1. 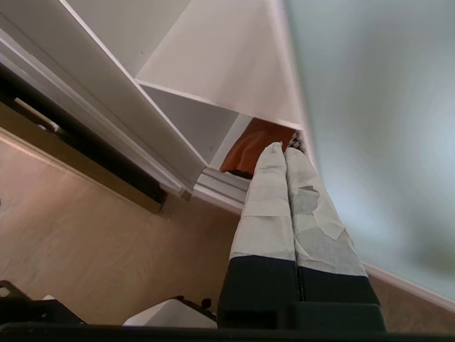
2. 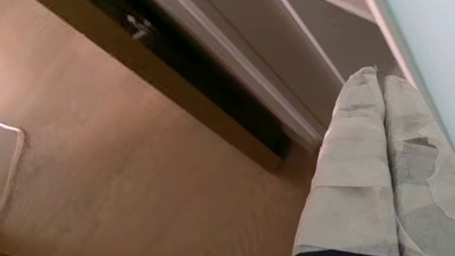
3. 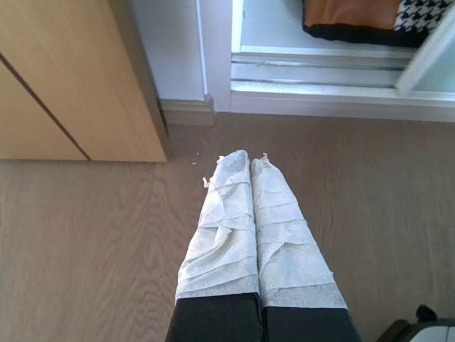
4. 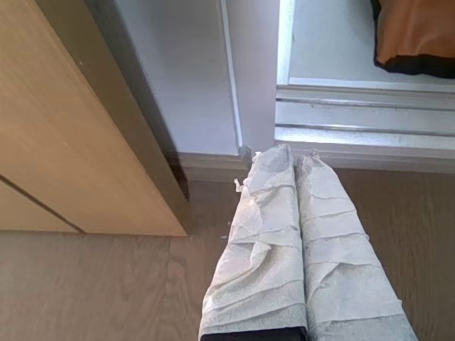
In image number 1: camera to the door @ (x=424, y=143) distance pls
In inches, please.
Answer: 10.0 inches.
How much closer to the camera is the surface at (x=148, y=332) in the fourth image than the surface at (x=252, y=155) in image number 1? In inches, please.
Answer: 9.0 inches.
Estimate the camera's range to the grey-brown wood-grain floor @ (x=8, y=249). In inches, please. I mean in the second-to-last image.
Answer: 26.7 inches.
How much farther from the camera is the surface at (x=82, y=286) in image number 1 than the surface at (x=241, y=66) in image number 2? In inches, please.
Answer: 9.8 inches.
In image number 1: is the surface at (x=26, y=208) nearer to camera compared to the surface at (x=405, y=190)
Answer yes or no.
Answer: No.
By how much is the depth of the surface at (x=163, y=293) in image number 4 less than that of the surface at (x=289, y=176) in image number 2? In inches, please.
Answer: 17.5 inches.
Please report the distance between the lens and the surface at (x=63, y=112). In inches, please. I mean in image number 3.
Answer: 22.0 inches.
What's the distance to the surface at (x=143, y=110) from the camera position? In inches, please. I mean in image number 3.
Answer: 21.6 inches.
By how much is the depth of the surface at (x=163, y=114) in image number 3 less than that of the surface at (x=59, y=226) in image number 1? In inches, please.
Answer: 19.1 inches.
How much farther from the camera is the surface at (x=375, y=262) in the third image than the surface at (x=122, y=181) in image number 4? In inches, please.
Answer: 8.6 inches.
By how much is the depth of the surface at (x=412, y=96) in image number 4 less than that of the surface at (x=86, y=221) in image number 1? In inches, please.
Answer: 19.9 inches.
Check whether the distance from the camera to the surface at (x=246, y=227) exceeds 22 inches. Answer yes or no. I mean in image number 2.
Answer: Yes.
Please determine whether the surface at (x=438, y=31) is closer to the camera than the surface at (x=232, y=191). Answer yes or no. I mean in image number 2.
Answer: Yes.
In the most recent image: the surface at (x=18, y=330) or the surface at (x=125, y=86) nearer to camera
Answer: The surface at (x=125, y=86).
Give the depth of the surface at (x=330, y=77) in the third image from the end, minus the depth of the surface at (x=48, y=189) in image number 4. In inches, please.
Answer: 15.9 inches.
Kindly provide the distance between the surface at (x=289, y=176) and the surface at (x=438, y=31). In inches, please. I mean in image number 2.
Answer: 34.4 inches.
